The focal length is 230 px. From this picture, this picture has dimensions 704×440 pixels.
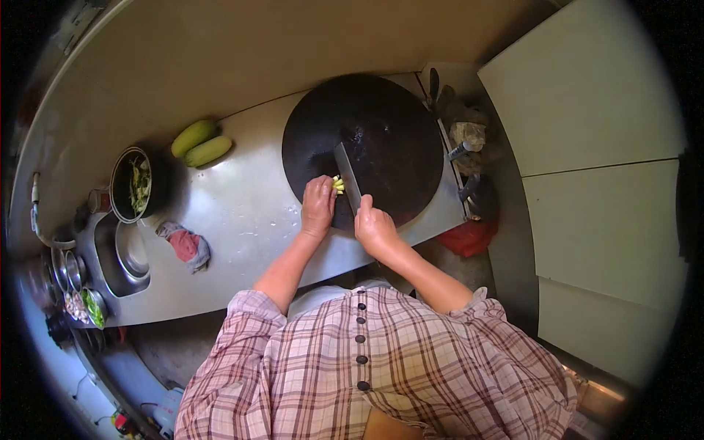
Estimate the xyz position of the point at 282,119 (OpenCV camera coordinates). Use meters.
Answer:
(-0.192, -0.250, 0.590)

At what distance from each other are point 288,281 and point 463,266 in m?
1.606

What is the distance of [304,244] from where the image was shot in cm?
46.4

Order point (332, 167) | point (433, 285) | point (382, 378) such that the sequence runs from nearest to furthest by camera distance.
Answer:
1. point (382, 378)
2. point (433, 285)
3. point (332, 167)

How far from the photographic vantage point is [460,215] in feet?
2.167

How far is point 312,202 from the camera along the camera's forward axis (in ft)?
1.598

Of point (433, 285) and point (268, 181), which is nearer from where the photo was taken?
point (433, 285)

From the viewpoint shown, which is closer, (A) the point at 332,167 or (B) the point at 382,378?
(B) the point at 382,378

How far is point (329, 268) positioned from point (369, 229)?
0.830 ft

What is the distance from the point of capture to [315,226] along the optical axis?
48.4 centimetres

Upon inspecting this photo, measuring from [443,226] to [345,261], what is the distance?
0.323 meters

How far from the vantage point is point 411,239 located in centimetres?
65.1

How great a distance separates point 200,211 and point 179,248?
12.2 centimetres

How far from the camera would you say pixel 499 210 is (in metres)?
1.153

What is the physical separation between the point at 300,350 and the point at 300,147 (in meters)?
0.454

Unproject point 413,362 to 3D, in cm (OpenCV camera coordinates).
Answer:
(6.8, 16.6, 19.1)

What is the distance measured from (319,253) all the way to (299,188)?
0.630ft

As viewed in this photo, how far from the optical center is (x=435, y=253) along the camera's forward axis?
1615 millimetres

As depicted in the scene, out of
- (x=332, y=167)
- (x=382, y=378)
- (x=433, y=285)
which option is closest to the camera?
(x=382, y=378)

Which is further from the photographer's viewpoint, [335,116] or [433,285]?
[335,116]

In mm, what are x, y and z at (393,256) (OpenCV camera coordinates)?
(77, 89, 393)

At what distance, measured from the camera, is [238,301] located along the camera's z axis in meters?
0.309

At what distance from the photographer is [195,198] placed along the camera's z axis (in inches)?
20.93
